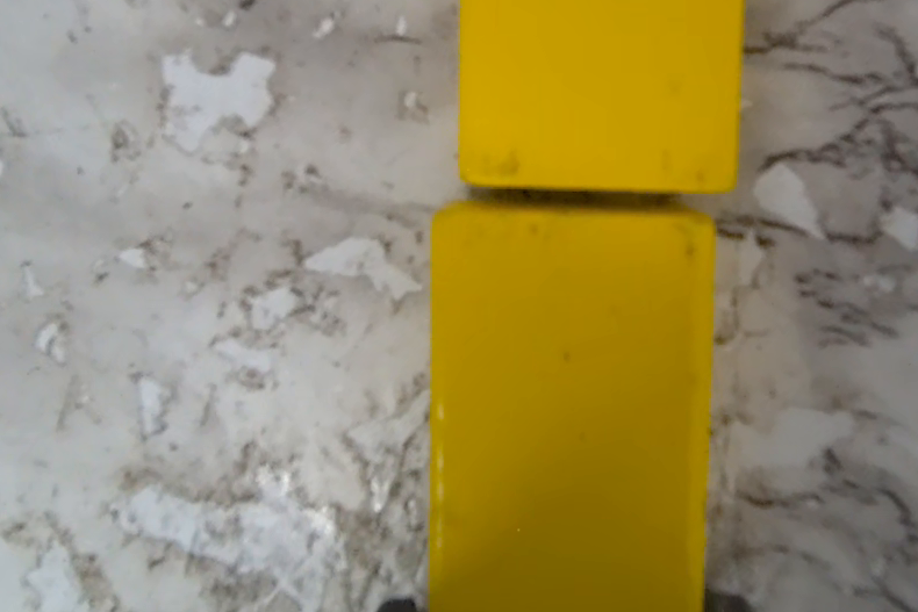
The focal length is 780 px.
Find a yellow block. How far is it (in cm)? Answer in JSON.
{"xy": [572, 307], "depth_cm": 8.0}
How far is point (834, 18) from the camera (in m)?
0.092
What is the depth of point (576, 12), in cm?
8.0
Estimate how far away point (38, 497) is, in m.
0.108
